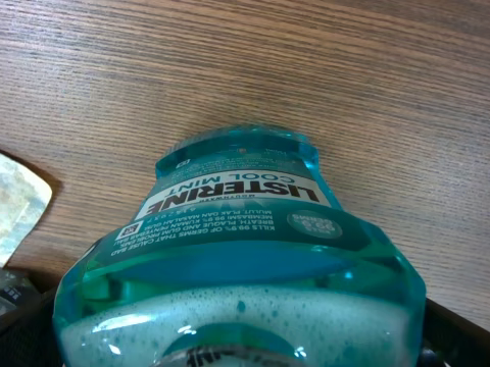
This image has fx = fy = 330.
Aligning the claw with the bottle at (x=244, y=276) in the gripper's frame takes 0.1 inches to the right and 1.2 inches up.
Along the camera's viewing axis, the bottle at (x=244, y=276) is 2.3 inches out.
